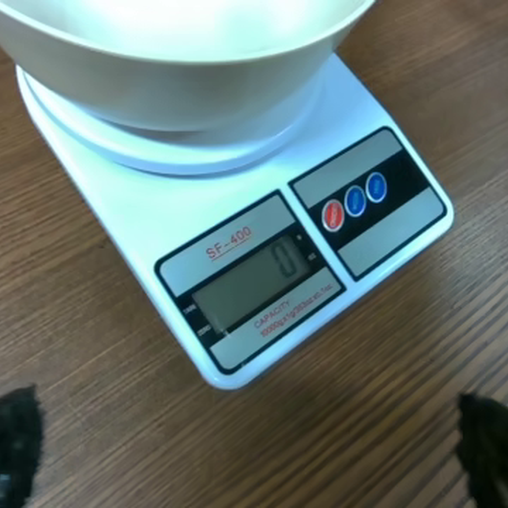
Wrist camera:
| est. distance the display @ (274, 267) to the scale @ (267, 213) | 1.0 inches. |
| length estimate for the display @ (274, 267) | 2.0 inches. |
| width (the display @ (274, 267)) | 0.8 inches. |
